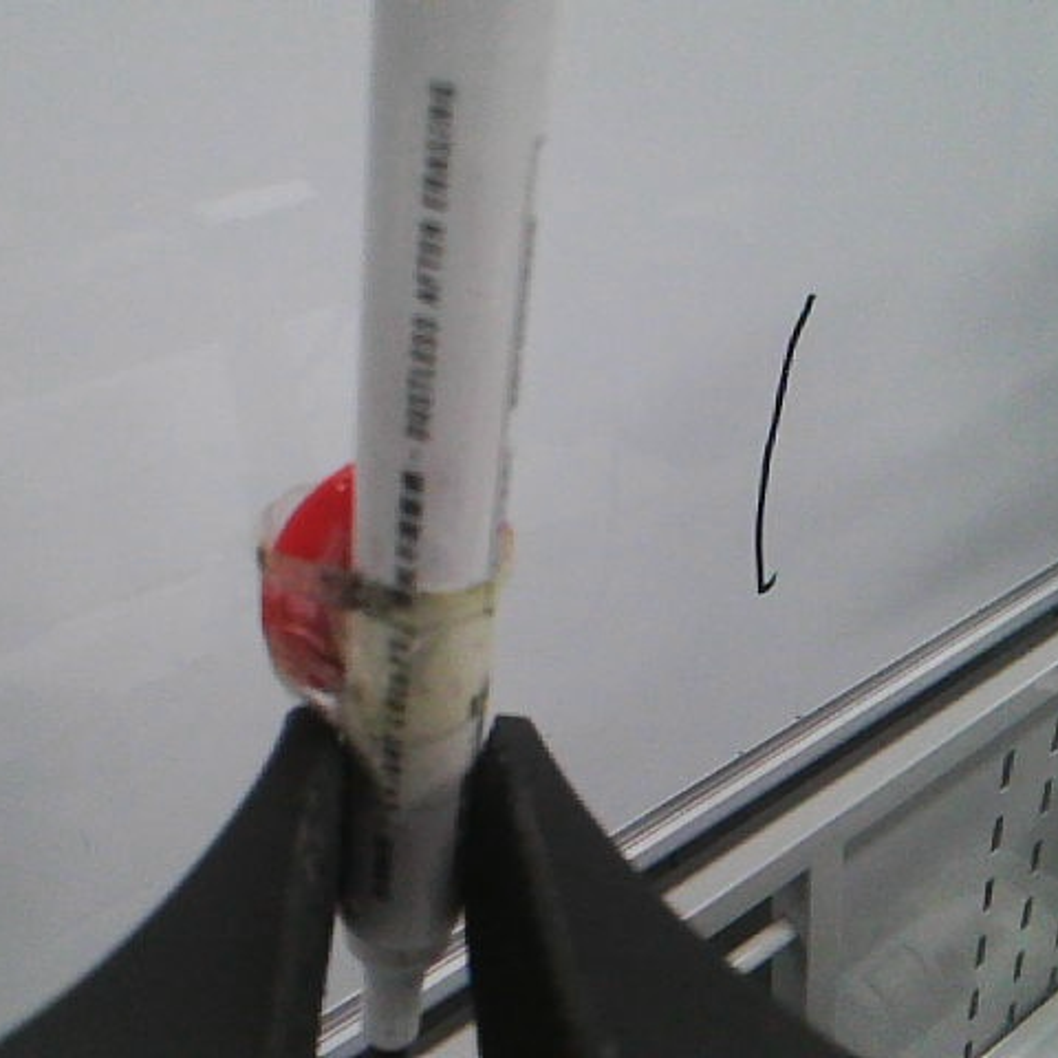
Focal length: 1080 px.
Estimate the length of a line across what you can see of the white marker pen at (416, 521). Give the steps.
Physical size ≈ 1.3 cm
Edges: (356, 518), (501, 526)
Size in pixels = √((501 - 356)² + (526 - 518)²) = 145 px
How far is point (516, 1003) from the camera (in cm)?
8.0
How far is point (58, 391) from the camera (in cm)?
22.1
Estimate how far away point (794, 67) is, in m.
0.300
